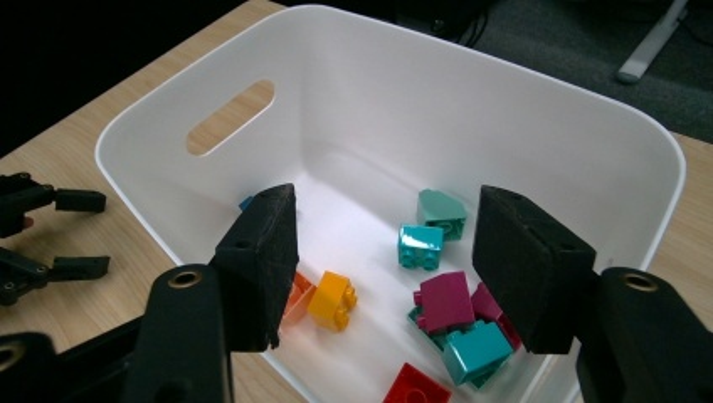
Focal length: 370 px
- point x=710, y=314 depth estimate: 10 inches
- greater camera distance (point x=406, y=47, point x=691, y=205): Point x=691, y=205
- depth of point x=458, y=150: 10 inches
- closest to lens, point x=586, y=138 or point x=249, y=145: Point x=586, y=138
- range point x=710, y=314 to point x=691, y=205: 4 inches
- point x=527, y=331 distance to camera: 3 inches
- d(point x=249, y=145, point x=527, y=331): 10 inches
